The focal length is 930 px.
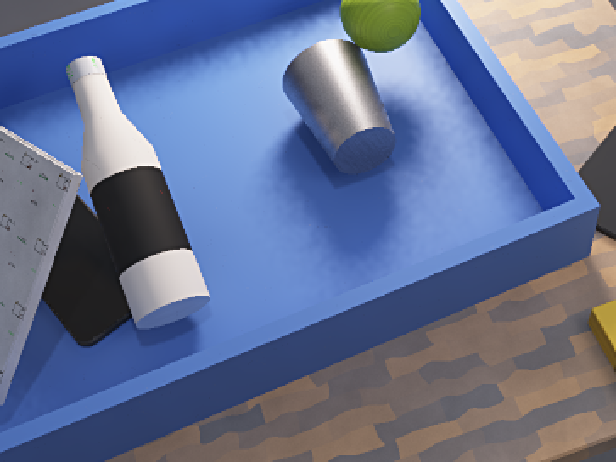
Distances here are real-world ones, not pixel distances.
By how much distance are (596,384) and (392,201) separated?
9.20 inches

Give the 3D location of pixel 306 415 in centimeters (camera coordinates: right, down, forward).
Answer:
(0.0, 14.0, 72.3)

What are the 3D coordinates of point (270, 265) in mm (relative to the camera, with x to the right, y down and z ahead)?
(-31, 29, 796)

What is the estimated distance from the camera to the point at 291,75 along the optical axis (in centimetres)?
82.5

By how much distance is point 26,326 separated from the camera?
0.715m

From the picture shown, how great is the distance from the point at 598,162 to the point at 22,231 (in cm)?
47.8

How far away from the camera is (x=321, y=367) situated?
0.739m

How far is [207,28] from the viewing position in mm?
941

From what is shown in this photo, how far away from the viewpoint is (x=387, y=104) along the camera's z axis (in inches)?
34.46

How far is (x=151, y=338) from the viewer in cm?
77.4

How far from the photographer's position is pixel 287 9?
37.65 inches

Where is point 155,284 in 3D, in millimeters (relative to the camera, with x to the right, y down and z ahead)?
(-115, 40, 727)

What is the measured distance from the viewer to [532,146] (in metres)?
0.755

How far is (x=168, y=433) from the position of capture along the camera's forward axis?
73.1 cm
